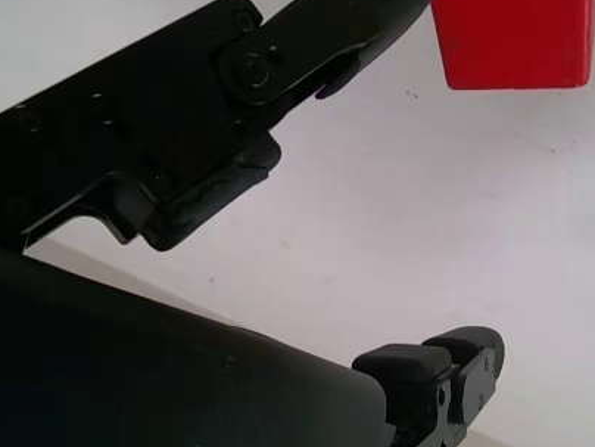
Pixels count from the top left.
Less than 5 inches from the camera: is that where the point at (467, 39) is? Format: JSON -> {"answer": false}
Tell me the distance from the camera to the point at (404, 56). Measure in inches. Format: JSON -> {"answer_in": 9.9}
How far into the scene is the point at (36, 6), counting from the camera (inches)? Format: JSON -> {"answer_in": 12.2}
